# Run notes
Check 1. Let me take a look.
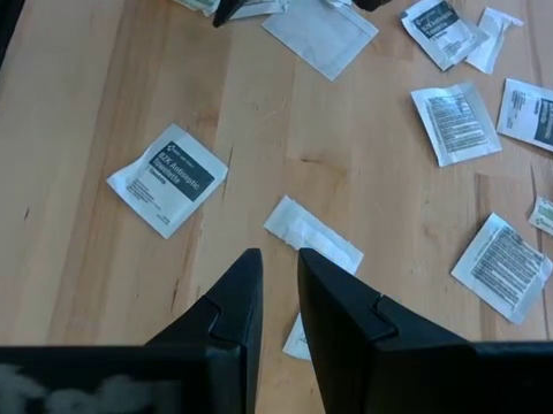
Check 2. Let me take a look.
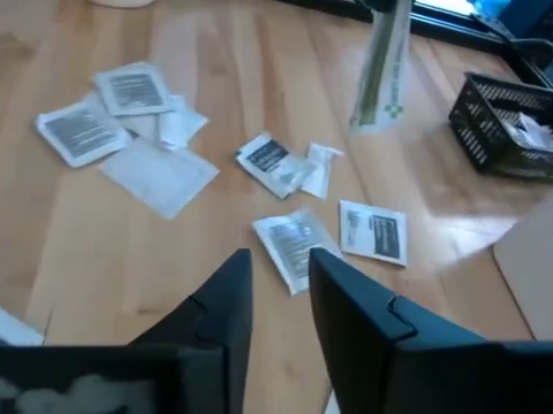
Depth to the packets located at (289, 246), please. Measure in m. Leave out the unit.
0.262

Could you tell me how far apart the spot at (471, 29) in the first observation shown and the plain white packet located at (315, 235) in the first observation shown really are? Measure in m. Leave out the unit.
0.208

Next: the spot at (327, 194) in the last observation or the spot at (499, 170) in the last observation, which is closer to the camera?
spot at (327, 194) in the last observation

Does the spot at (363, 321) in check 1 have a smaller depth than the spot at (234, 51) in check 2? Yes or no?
Yes.

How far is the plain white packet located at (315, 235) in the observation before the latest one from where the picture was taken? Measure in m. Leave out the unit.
0.230

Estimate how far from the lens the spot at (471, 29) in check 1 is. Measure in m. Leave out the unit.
0.294

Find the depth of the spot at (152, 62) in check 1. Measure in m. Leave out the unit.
0.241

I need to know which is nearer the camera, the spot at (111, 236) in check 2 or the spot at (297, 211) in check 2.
spot at (111, 236) in check 2

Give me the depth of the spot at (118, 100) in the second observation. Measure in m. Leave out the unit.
0.290

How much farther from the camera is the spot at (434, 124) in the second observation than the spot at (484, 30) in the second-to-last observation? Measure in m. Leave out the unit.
0.129

